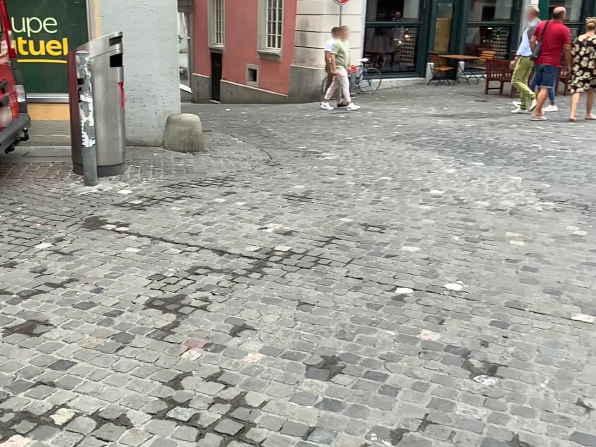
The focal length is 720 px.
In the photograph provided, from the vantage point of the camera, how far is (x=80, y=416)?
262cm

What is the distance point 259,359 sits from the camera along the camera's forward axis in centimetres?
311

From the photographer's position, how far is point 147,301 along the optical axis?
3.73 metres

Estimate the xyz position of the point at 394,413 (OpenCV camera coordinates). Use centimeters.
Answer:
(36, 71, 270)

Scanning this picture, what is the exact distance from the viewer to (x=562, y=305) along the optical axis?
3781 millimetres

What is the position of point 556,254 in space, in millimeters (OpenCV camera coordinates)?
(1609, 196, 4589)

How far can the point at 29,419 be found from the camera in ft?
8.48

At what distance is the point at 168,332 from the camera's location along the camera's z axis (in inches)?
133

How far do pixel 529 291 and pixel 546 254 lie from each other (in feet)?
2.34

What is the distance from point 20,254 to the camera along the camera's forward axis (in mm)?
4458

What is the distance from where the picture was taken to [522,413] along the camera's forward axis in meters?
2.72

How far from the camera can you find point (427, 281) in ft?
13.4

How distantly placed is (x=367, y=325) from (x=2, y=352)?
1.69 meters

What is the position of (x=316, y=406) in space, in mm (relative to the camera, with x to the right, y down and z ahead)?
(71, 701, 2739)
